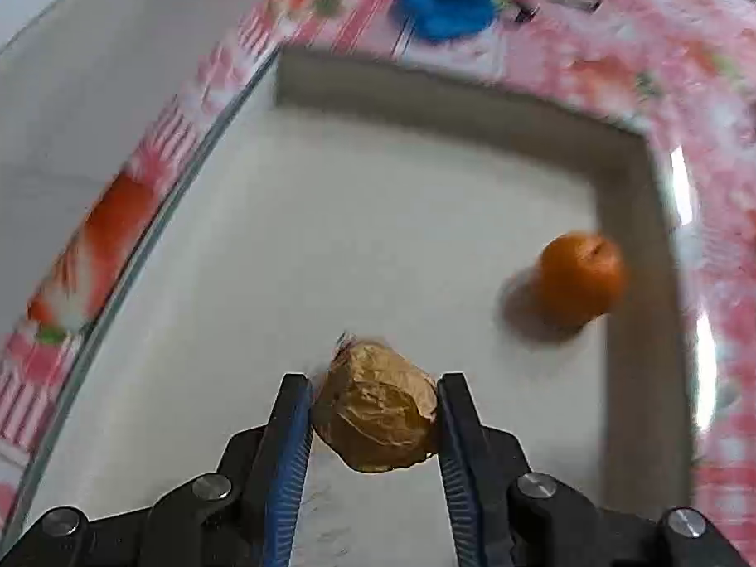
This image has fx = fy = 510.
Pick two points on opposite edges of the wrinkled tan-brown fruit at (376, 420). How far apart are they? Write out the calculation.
Real size ≈ 2.8 cm
Edges: (353, 470), (405, 357)
Size in the image = √((405 − 353)² + (470 − 357)²) = 124 px
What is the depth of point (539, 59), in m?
0.329
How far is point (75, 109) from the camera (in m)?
1.079
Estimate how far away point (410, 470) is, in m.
0.163
